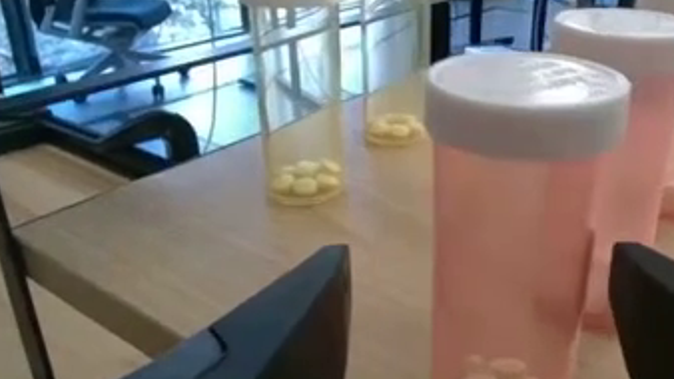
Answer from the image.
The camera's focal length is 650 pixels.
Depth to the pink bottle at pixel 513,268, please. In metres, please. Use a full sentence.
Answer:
The pink bottle at pixel 513,268 sits 0.085 metres from the camera.
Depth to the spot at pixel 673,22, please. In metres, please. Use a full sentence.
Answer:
The spot at pixel 673,22 sits 0.109 metres from the camera.
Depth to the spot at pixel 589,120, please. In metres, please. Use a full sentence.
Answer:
The spot at pixel 589,120 sits 0.072 metres from the camera.
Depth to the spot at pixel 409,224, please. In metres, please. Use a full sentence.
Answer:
The spot at pixel 409,224 sits 0.175 metres from the camera.
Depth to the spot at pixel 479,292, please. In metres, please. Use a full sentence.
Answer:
The spot at pixel 479,292 sits 0.089 metres from the camera.
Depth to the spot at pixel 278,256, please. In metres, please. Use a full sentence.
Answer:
The spot at pixel 278,256 sits 0.162 metres from the camera.
